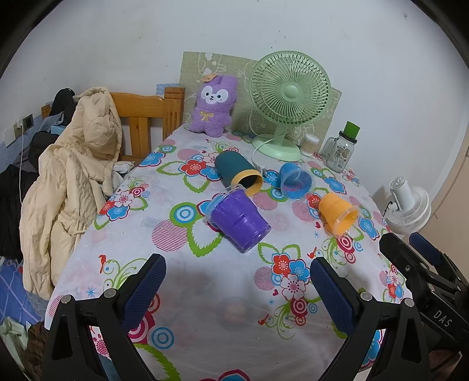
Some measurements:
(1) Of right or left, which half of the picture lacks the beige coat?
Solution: right
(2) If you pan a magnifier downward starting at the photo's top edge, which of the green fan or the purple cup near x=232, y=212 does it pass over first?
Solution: the green fan
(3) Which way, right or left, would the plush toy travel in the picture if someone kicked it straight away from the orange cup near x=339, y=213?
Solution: left
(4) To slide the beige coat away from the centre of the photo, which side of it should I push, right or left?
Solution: right
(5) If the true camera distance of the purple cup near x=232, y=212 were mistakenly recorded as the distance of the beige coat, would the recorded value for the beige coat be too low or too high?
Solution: too low
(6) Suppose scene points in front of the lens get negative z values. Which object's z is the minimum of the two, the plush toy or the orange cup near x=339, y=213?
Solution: the plush toy
